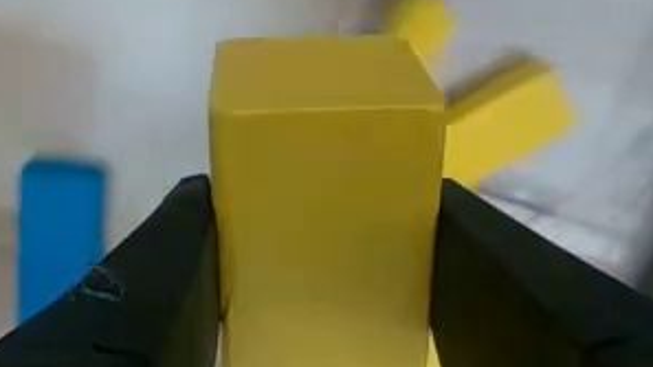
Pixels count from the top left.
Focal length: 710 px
> Which is closest to the camera between the spot at column 190, row 159 and the spot at column 174, row 350? Answer in JSON.
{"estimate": "spot at column 174, row 350"}
> How much farther into the scene does the spot at column 172, row 146 lie than the spot at column 324, row 282 in inches? Answer in JSON.
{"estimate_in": 6.5}
> Is the spot at column 493, row 71 or is the spot at column 322, row 324 the farther one from the camera? Answer in JSON.
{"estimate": "spot at column 493, row 71"}
> Estimate the true distance between the spot at column 322, row 324 and the spot at column 38, row 75. (in inches) Answer in JSON.
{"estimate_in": 7.5}
> So how far away from us is the spot at column 38, row 75 in this picture in inches? Answer in JSON.
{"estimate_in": 9.9}
> Distance, the spot at column 172, row 146 to the spot at column 174, row 350 in inches? Answer in JSON.
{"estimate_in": 8.2}
